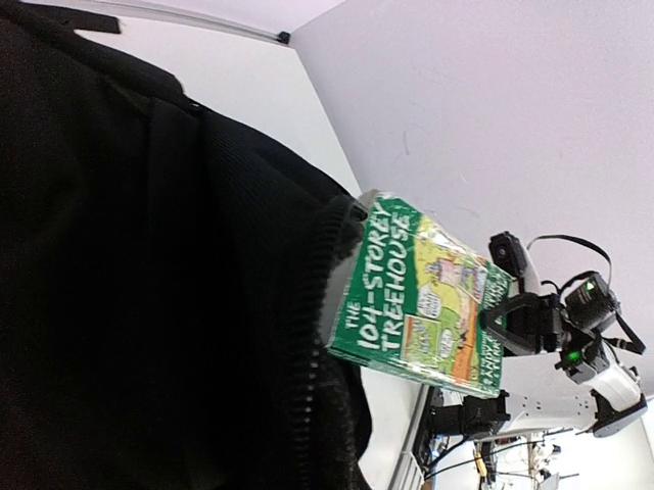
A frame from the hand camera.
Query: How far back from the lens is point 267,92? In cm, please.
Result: 47.3
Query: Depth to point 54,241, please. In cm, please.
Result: 13.6
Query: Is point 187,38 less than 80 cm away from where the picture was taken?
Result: Yes
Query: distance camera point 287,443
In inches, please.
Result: 2.7
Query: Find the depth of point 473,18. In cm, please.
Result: 48.6
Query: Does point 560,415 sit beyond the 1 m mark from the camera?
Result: No
